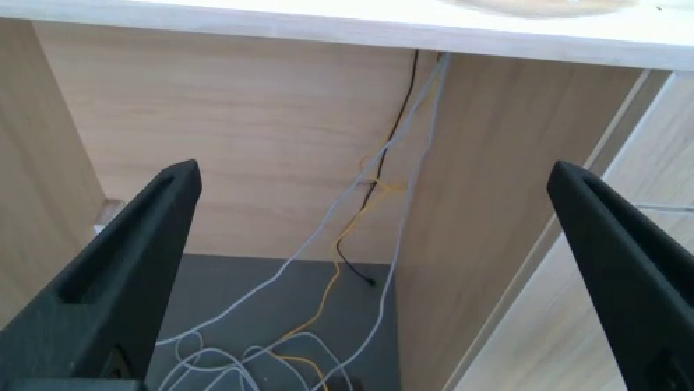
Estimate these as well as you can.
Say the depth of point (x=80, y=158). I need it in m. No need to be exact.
The camera is 1.06 m from point (x=80, y=158).
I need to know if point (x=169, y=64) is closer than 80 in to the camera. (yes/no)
Yes
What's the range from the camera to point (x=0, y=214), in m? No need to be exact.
It's about 0.82 m away.
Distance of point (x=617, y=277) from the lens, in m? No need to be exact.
I'd estimate 0.10 m.
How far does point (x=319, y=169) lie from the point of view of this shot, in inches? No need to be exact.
43 in, roughly.
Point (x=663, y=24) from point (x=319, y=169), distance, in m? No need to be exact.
Best guess: 0.82 m.
